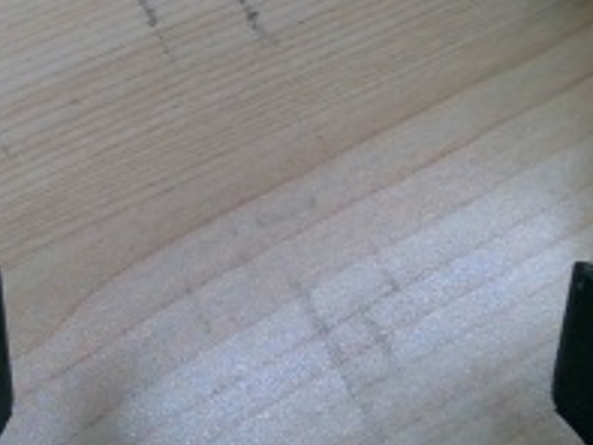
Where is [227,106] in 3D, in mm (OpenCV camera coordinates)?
(-16, -25, 144)

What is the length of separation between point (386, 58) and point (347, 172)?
30 millimetres

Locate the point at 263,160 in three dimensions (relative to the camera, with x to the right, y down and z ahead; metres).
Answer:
(-0.007, -0.013, 0.139)

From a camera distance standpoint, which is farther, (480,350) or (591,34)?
(591,34)

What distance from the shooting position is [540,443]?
11.6 centimetres

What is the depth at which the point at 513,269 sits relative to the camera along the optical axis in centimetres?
12.9

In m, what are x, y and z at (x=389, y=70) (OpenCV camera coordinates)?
(0.020, -0.033, 0.148)

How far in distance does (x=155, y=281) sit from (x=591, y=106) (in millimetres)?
96

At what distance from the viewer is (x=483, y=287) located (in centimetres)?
12.8

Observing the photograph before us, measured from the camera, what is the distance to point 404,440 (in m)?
0.116

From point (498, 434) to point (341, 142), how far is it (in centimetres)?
6.4

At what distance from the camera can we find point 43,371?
0.120m

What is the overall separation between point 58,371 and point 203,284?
0.033 m

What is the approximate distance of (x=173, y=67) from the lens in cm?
14.9

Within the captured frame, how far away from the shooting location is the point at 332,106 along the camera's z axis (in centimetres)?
14.4

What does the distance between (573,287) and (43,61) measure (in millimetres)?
122

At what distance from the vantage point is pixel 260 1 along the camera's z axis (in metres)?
0.156

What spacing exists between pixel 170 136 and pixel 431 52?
6.0 cm

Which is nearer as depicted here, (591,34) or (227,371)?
(227,371)

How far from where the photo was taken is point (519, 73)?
0.148 metres

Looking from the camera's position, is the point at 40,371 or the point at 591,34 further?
the point at 591,34
